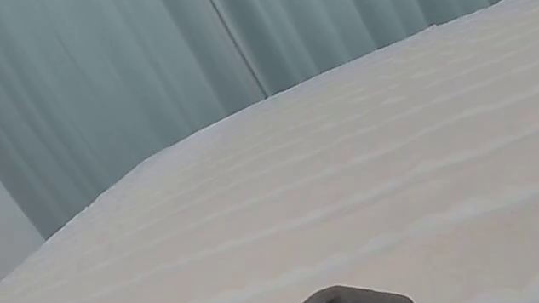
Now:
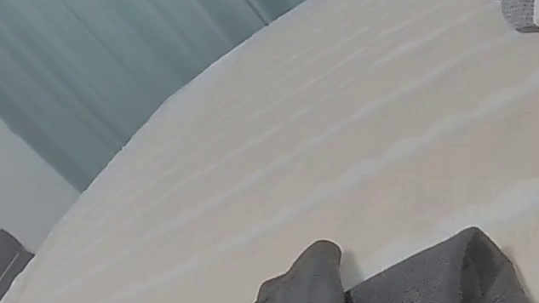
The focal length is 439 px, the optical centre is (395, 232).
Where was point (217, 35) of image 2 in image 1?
[211, 101]
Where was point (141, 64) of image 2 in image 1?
[126, 116]
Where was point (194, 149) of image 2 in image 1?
[150, 262]
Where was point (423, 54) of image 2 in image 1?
[512, 237]
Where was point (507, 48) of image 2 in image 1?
out of view
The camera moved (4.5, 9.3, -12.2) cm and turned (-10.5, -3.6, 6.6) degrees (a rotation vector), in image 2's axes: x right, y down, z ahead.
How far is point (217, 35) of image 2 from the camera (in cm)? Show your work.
Match in image 1: (211, 101)
Lens distortion: too large to triangulate
Depth by eye ≈ 151.1 cm
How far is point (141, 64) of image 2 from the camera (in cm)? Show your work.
Match in image 1: (126, 116)
Lens distortion: too large to triangulate
Depth by eye ≈ 161.4 cm
